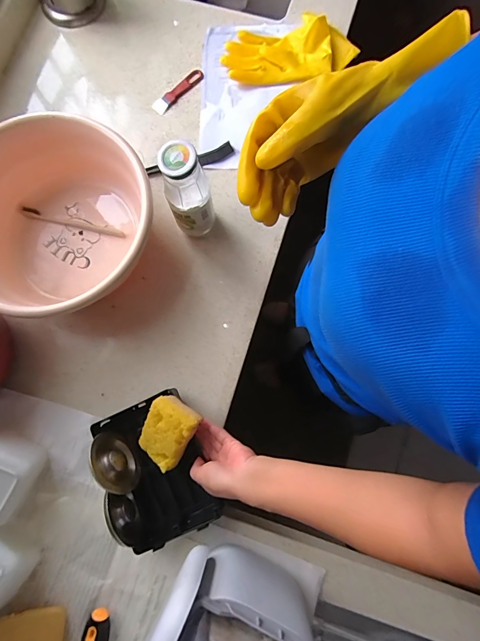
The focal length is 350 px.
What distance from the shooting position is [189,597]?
34.0cm

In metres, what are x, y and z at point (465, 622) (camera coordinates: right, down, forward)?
(0.318, 0.424, 0.489)

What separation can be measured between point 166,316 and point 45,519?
1.118ft

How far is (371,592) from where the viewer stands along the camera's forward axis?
49.9 centimetres

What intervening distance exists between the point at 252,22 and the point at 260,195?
0.584 m

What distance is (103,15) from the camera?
66.6cm

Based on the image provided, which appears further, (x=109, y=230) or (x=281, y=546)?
(x=109, y=230)

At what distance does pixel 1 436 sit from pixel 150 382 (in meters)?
0.226

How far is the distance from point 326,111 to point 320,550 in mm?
552

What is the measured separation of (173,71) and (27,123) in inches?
11.51

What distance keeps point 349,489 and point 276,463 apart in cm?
8.7

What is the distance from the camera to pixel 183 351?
0.551 m

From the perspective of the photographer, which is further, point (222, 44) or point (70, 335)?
point (222, 44)

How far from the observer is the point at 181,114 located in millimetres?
626

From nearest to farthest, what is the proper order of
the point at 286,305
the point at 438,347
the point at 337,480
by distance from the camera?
the point at 438,347
the point at 337,480
the point at 286,305

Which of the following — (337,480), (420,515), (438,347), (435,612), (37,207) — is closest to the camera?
(438,347)

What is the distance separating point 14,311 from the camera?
1.479ft

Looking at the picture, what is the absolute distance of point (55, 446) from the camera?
0.521m

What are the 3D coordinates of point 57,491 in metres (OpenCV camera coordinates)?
(-0.268, 0.250, 0.509)

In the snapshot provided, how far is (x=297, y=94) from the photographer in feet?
0.934

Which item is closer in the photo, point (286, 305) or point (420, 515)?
point (420, 515)

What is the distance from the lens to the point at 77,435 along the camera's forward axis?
20.61 inches

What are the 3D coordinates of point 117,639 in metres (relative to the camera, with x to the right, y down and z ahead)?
(-0.169, 0.442, 0.481)
